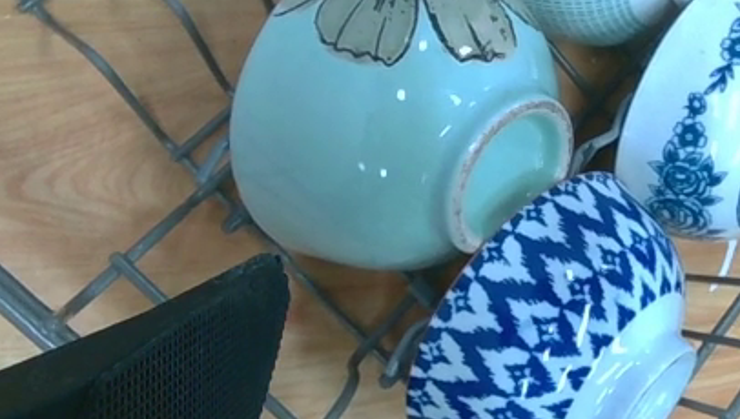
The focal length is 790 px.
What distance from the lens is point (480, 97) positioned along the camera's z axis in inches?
8.63

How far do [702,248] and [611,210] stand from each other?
137 millimetres

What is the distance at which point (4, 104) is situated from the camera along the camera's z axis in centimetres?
28.9

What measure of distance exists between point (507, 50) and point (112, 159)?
0.149 m

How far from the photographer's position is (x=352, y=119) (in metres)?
0.218

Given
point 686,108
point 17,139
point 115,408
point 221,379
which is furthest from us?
point 17,139

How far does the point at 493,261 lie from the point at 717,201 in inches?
3.76

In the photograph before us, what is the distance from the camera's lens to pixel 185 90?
11.90 inches

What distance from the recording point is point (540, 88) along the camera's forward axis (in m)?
0.235

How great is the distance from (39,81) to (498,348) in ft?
0.600

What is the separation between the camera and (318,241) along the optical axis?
0.244 meters

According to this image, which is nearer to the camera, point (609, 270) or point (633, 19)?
point (609, 270)

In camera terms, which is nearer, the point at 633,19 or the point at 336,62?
the point at 336,62

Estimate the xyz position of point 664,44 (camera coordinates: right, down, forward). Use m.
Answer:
(0.102, -0.057, 0.259)

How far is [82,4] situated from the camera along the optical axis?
29.6 cm

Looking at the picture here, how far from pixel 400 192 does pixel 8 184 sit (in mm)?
143

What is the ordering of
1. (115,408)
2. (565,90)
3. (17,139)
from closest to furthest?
1. (115,408)
2. (17,139)
3. (565,90)

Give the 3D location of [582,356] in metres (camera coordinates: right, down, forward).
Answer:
(0.062, 0.043, 0.225)

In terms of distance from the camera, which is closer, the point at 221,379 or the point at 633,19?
the point at 221,379

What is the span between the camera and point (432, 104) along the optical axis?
21.6cm

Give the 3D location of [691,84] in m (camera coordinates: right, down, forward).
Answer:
(0.110, -0.043, 0.253)

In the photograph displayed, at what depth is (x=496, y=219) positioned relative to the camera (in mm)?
240

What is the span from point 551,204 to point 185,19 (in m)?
0.134
